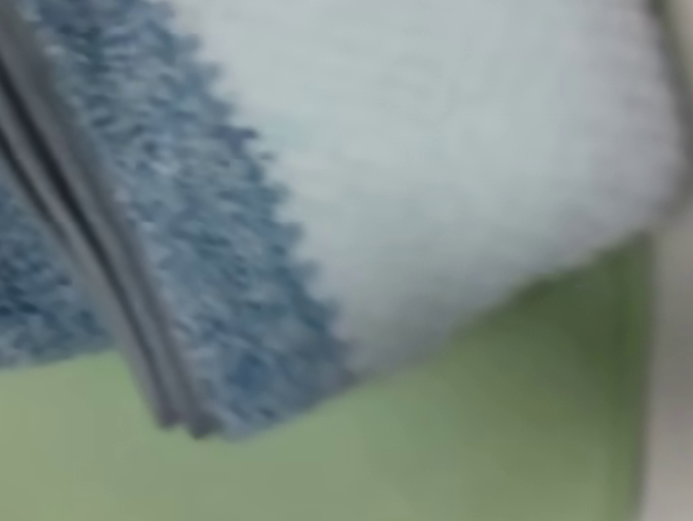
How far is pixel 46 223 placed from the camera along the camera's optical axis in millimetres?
263

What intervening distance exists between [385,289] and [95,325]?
7.6 centimetres

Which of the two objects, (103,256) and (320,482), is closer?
(103,256)

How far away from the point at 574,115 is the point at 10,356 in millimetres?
145

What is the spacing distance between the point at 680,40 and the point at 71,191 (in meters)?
0.16

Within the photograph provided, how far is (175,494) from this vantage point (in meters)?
0.34

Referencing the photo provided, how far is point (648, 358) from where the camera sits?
0.33m

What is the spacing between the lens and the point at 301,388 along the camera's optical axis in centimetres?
26.4

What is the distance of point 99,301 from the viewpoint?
27.0 centimetres

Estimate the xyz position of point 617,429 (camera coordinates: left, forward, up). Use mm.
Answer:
(-74, 330, -46)

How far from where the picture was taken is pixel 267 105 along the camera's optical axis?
0.25 m

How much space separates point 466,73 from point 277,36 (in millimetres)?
40

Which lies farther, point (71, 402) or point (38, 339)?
point (71, 402)

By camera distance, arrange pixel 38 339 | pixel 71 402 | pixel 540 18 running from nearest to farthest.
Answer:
pixel 540 18 → pixel 38 339 → pixel 71 402

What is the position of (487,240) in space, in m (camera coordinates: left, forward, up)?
(-0.031, 0.259, 0.004)

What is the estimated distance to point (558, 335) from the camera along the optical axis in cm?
32.4

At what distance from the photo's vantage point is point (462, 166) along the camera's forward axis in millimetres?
251

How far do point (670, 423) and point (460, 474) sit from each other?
0.06 m

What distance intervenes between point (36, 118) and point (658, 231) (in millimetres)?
162

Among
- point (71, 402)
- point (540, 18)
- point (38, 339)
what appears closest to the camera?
point (540, 18)

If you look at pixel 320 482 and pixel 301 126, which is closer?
pixel 301 126

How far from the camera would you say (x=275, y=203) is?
25.3 cm

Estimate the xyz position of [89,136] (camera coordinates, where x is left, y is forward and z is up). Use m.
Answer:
(0.055, 0.254, 0.026)
